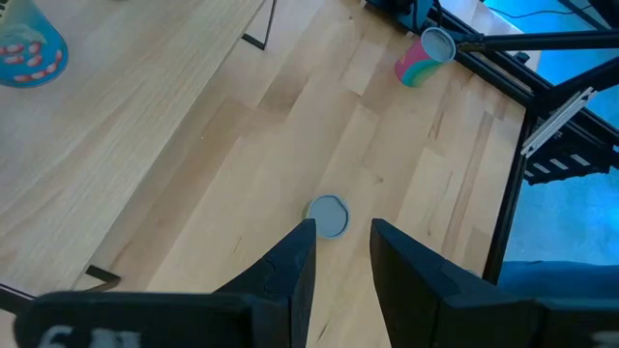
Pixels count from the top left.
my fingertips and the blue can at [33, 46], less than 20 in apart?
Yes.
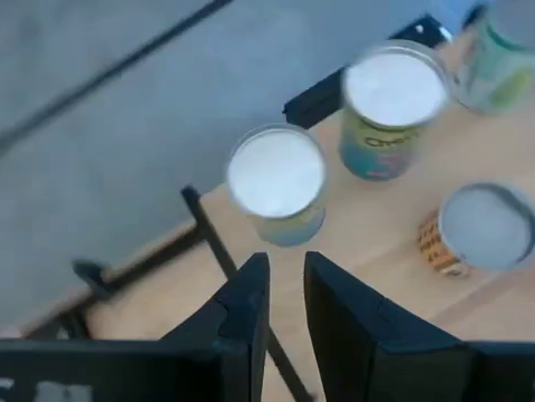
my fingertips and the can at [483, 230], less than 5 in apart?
No.
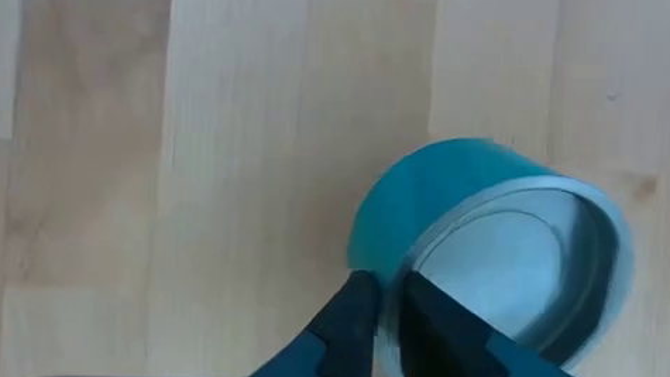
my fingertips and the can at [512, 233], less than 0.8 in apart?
No.
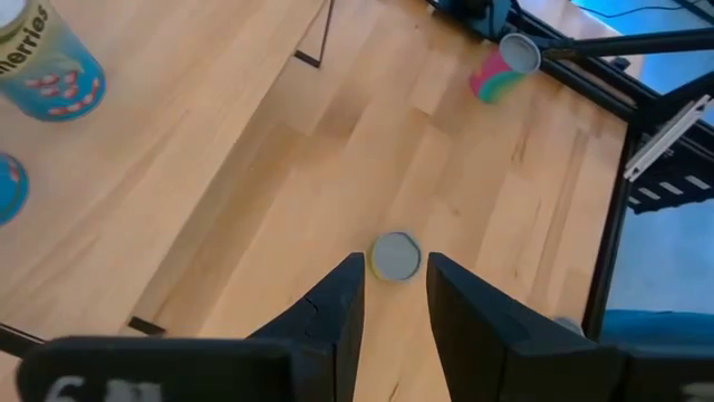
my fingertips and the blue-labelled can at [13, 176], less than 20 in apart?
Yes.
